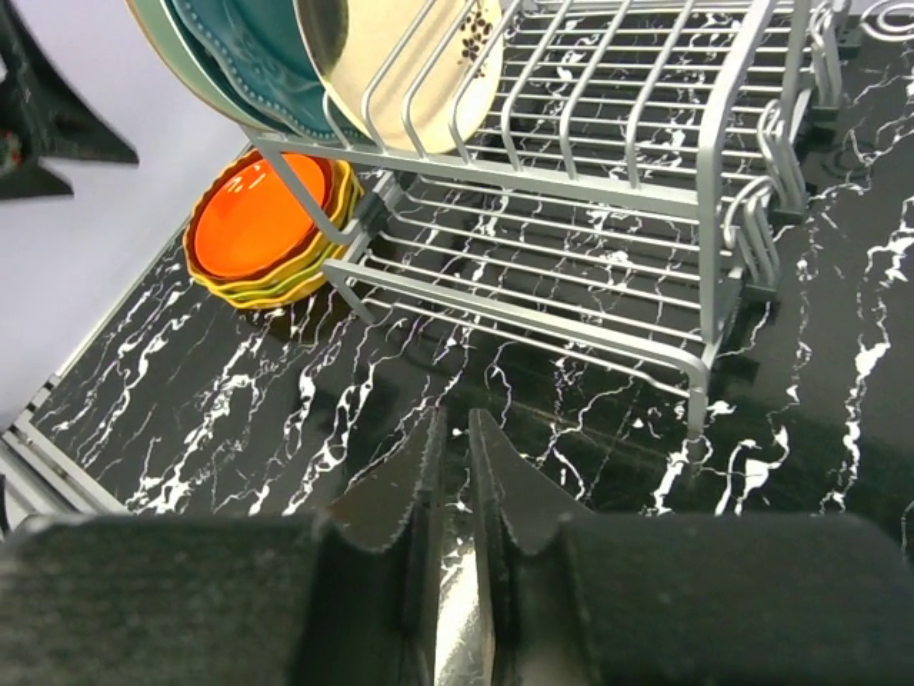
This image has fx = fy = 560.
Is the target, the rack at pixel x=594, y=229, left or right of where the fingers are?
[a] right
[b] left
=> a
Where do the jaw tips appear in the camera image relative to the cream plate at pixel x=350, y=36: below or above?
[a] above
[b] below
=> b
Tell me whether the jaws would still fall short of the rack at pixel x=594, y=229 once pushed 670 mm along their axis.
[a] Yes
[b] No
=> b
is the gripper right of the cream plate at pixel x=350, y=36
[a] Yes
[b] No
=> a
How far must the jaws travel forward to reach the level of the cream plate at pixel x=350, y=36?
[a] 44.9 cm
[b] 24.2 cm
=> b
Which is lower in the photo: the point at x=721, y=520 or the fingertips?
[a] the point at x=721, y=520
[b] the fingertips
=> a
